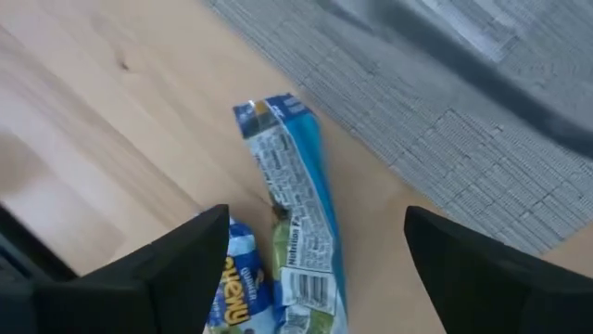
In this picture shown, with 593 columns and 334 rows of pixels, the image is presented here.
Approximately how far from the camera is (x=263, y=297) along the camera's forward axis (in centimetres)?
15.4

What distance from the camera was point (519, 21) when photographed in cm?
12.2

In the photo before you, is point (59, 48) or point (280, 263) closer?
point (280, 263)

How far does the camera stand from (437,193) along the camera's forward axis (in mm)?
141

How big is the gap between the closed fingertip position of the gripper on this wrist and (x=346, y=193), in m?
0.04

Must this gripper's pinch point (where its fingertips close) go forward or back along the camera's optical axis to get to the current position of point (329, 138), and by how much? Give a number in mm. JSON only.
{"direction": "forward", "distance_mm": 38}

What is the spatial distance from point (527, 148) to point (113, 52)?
0.707ft

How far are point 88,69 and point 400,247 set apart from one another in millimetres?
200

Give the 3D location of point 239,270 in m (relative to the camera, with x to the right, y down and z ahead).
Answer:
(-0.027, 0.052, 0.149)

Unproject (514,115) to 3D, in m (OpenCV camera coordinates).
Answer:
(0.097, -0.023, 0.128)

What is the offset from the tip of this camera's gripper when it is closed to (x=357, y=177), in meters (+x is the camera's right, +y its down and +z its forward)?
(0.022, -0.013, 0.039)

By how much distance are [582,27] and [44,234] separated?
31.7 centimetres

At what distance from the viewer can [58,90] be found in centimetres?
17.7

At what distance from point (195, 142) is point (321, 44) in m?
0.09

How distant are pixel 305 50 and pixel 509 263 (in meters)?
0.12

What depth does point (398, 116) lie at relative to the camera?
0.454 feet

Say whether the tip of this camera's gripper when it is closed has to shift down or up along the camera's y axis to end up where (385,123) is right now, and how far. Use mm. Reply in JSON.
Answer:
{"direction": "up", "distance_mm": 39}

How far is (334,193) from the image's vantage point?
151 millimetres

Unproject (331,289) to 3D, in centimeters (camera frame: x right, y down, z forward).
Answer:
(1.8, 5.8, 14.0)

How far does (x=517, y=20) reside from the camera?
0.12m

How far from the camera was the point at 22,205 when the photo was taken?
0.20 m

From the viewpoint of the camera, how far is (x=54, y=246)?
0.663 ft

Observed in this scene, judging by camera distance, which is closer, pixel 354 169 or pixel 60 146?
pixel 354 169

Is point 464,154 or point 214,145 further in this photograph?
point 214,145

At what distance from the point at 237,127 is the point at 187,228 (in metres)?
0.09
